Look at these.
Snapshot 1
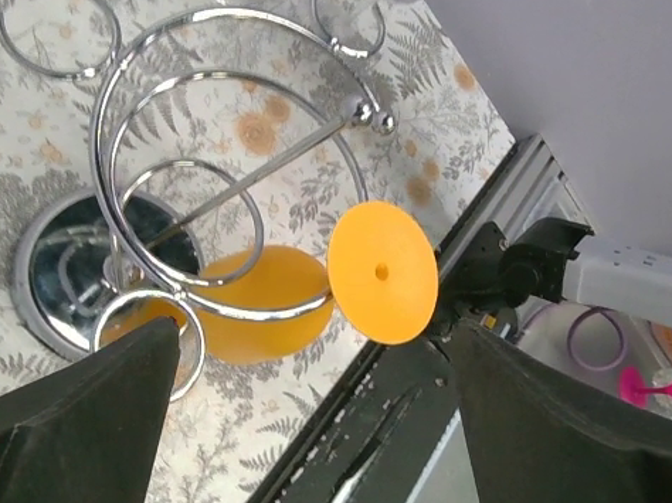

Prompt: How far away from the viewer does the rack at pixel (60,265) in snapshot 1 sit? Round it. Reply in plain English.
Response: From the lens, the rack at pixel (60,265) in snapshot 1 is about 40 cm away.

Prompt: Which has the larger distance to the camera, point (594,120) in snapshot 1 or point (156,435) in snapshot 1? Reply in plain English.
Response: In terms of distance to the camera, between point (594,120) in snapshot 1 and point (156,435) in snapshot 1 the larger belongs to point (594,120) in snapshot 1.

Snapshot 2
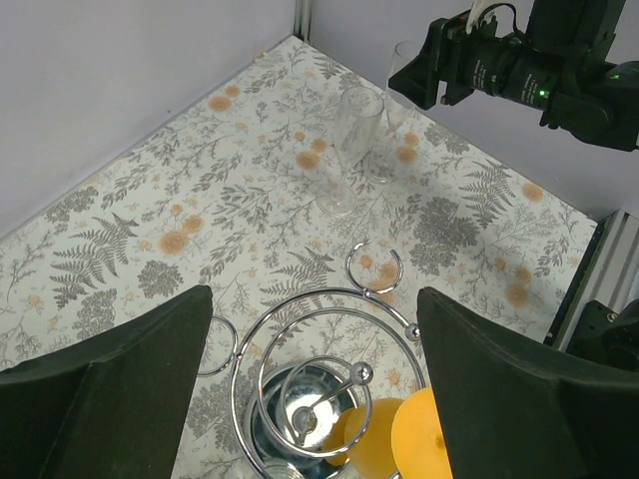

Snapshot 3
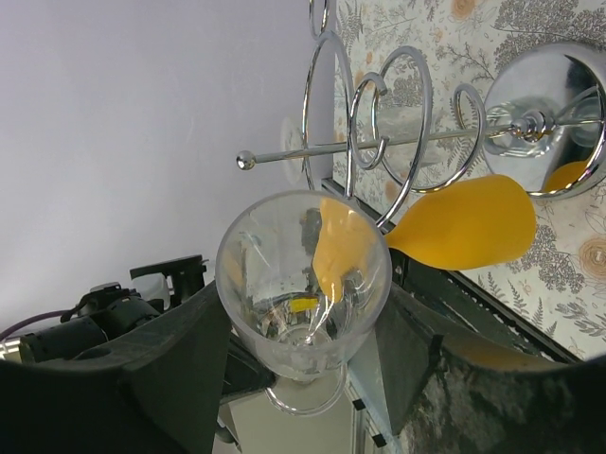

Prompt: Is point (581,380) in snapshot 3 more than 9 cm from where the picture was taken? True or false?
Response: false

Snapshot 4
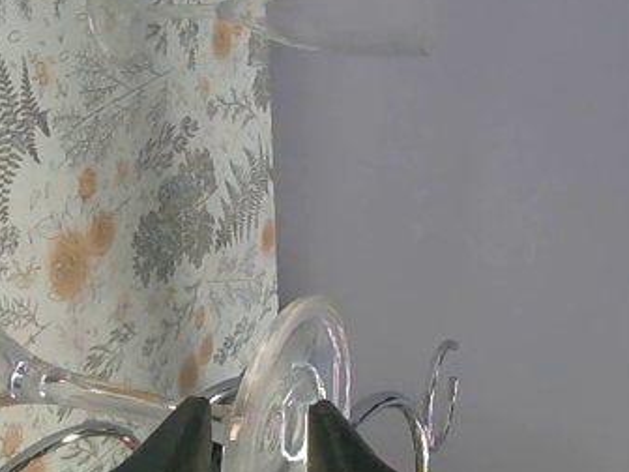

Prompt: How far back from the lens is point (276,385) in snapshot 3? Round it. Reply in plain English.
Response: The distance between the camera and point (276,385) in snapshot 3 comes out to 30 cm.

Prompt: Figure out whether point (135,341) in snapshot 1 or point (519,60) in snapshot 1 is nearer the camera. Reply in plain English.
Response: Weighing point (519,60) in snapshot 1 against point (135,341) in snapshot 1 for camera distance, the nearer is point (135,341) in snapshot 1.

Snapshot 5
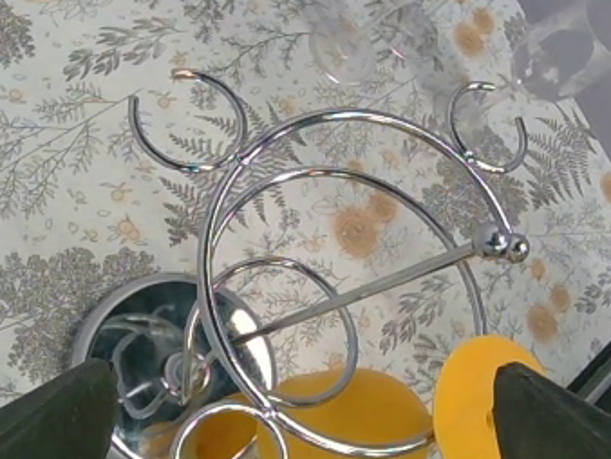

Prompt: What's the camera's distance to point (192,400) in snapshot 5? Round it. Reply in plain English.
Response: The range from the camera to point (192,400) in snapshot 5 is 47 cm.

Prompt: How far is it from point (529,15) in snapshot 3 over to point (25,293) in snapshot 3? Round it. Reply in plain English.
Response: The estimated distance from point (25,293) in snapshot 3 to point (529,15) in snapshot 3 is 106 cm.

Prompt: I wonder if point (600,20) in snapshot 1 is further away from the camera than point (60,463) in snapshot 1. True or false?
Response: true

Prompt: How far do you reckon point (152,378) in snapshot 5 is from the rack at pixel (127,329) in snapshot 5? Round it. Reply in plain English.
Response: The vector from point (152,378) in snapshot 5 to the rack at pixel (127,329) in snapshot 5 has a length of 4 cm.

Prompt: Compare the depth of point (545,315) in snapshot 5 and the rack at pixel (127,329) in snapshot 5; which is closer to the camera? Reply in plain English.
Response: Comparing point (545,315) in snapshot 5 with the rack at pixel (127,329) in snapshot 5, the nearer to the camera is the rack at pixel (127,329) in snapshot 5.

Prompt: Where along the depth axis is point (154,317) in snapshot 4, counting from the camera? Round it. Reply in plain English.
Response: Seen from the camera, point (154,317) in snapshot 4 lies at a depth of 59 cm.

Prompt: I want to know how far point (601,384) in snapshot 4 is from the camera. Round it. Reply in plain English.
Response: The range from the camera to point (601,384) in snapshot 4 is 84 cm.

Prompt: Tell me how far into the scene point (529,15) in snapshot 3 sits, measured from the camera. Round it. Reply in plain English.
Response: The camera sees point (529,15) in snapshot 3 at a depth of 36 cm.

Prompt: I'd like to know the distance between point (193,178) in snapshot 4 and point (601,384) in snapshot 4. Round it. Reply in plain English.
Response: Measured in 3D, the distance from point (193,178) in snapshot 4 to point (601,384) in snapshot 4 is 53 cm.

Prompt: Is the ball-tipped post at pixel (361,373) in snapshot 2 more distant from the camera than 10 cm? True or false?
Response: true

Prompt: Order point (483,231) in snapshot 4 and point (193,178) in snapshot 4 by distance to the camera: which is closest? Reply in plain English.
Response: From the camera's viewpoint, the closer of point (483,231) in snapshot 4 and point (193,178) in snapshot 4 is point (193,178) in snapshot 4.

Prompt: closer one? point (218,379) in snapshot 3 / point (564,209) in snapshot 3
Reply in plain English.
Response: Between point (218,379) in snapshot 3 and point (564,209) in snapshot 3, the one closer to the camera is point (218,379) in snapshot 3.

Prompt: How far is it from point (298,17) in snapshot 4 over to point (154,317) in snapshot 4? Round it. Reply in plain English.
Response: Taking depth into account, point (298,17) in snapshot 4 and point (154,317) in snapshot 4 are 27 cm apart.

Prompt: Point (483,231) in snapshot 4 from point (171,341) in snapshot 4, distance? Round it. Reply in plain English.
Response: Point (483,231) in snapshot 4 and point (171,341) in snapshot 4 are 38 cm apart.

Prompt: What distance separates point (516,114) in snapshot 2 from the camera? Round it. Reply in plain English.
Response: Along the camera's viewing axis, point (516,114) in snapshot 2 is 70 cm out.

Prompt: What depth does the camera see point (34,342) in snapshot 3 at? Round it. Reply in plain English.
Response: Measured from the camera, point (34,342) in snapshot 3 is 31 cm away.

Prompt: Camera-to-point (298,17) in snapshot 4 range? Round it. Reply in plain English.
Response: Point (298,17) in snapshot 4 lies at roughly 45 cm from the camera.

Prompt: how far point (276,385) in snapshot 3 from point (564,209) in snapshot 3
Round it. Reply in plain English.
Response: The Euclidean distance from point (276,385) in snapshot 3 to point (564,209) in snapshot 3 measures 32 cm.

